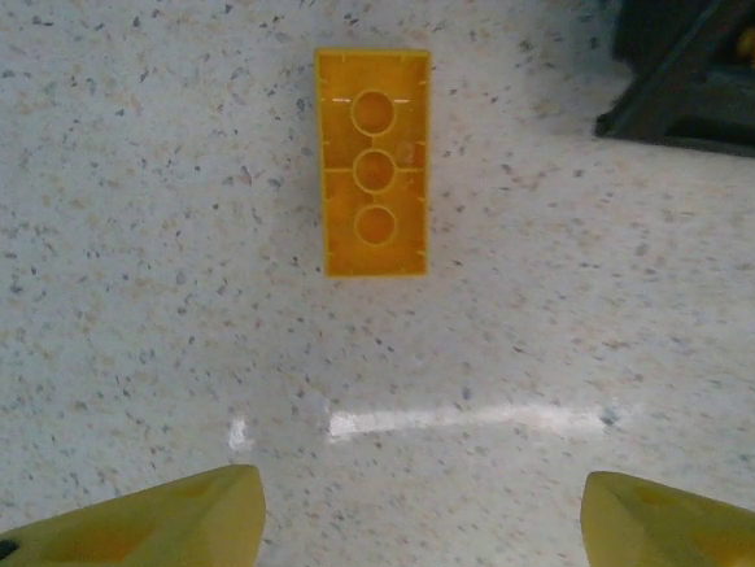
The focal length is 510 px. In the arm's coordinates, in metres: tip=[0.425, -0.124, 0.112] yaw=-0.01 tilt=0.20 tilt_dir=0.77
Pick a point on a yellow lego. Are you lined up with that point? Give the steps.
Yellow lego: at (372, 91)
Going straight down, the gripper lands at: (385, 317)
Offset right in the image ≈ -0.004 m
Offset up in the image ≈ 0.075 m
Image right, in the arm's axes = (cos(yaw), sin(yaw)) = (cos(-0.01), sin(-0.01)) = (1.000, -0.010)
Image up, in the arm's axes = (-sin(yaw), cos(yaw)) = (0.010, 1.000)
Move = offset right × image right + offset up × image up = -0.004 × (1.000, -0.010) + 0.075 × (0.010, 1.000) = (-0.003, 0.075) m
Target = tip + move = (0.425, -0.124) + (-0.003, 0.075) = (0.422, -0.049) m
Length of the move = √((-0.003)² + 0.075²) = 0.075 m
Lined up (within 0.02 m)? 0.075 ≥ 0.02, so no
